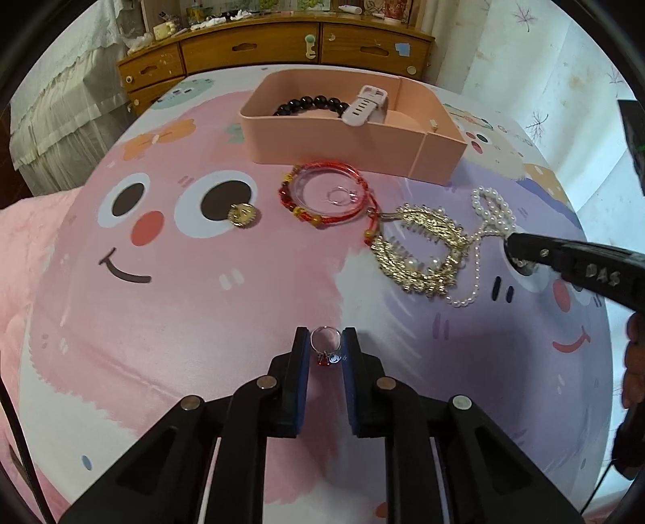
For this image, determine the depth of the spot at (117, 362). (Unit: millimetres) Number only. 116
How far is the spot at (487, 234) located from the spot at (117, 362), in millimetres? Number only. 290
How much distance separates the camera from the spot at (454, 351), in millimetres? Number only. 130
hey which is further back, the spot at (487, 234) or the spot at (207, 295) spot at (487, 234)
